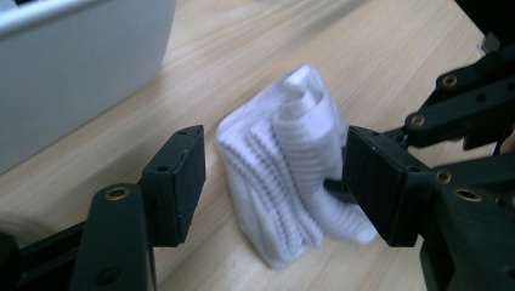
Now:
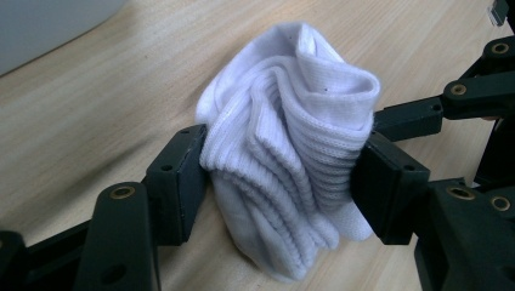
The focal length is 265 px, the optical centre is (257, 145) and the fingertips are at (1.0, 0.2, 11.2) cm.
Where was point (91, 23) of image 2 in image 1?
[129, 91]
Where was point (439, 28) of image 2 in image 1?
[425, 68]
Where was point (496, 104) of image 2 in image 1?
[456, 126]
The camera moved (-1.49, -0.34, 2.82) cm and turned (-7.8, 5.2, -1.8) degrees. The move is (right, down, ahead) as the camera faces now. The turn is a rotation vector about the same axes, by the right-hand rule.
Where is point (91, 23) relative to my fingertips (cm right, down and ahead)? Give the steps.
Match in image 1: (129, 91)
Lens distortion: small
Without the rotation = (129, 91) rotated by (7.8, -5.2, 1.8) degrees = (94, 43)
Shift in y = 43 - 23 = 20 px
Pixels from centre = 43 - 145 = -102 px
Depth = (focal length * move down - pixels from centre * move ahead) / shift = (265 * (-0.34) - (-102) * 2.82) / 20 = (-90.1 - (-287.64)) / 20 = 197.54 / 20 = 9.9 cm
Right of the camera = (x - centre x) * depth / focal length = (91 - 257) * 9.9 / 265 = -6.2 cm
Down from the camera = (y - centre y) * depth / focal length = (23 - 145) * 9.9 / 265 = -4.6 cm
From the fingertips = (right, down, depth) - fingertips = (-6.2, -4.6, 9.9) - (1.0, 0.2, 11.2) = (-7.2, -4.8, -1.3) cm
Would the fingertips close on that exact spot? no
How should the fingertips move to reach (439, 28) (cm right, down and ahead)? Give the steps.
Match in image 1: (425, 68)
Lens distortion: small
Without the rotation = (425, 68) rotated by (7.8, -5.2, 1.8) degrees = (403, 37)
Shift in x = 403 - 439 = -36 px
Pixels from centre = 403 - 257 = 146 px
Depth = (focal length * move right - pixels from centre * move ahead) / shift = (265 * (-1.49) - 146 * 2.82) / (-36) = (-394.85 - 411.72) / (-36) = -806.57 / (-36) = 22.4 cm
Right of the camera ≈ 15.6 cm
Down from the camera ≈ -10.1 cm
From the fingertips = (right, down, depth) - fingertips = (15.6, -10.1, 22.4) - (1.0, 0.2, 11.2) = (14.6, -10.3, 11.2) cm
Would the fingertips close on that exact spot? no
